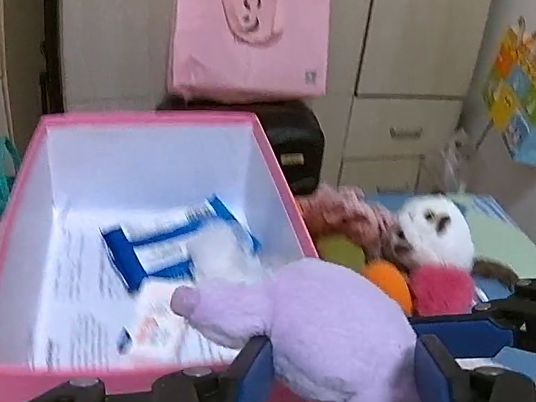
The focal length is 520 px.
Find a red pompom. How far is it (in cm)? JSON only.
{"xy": [440, 289], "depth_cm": 43.6}
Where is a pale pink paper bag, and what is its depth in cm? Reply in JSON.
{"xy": [251, 34], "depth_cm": 97.3}
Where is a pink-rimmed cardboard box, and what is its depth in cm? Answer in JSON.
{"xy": [49, 324], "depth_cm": 35.8}
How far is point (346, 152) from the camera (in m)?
1.381
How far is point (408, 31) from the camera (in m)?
1.222
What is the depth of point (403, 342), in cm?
15.1
